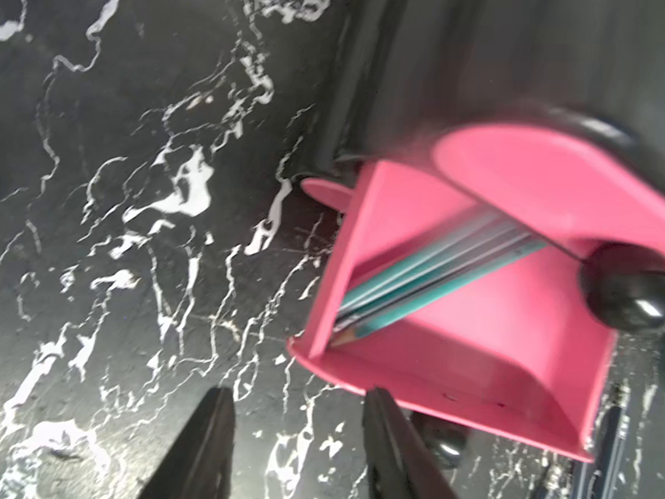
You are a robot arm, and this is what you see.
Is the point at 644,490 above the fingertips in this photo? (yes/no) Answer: No.
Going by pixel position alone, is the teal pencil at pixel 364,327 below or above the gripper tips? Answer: Above.
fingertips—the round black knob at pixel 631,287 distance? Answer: About 124 mm.
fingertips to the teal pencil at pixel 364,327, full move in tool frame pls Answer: Right by 30 mm; down by 44 mm; forward by 70 mm.
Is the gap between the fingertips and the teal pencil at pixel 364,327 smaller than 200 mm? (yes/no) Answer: Yes.
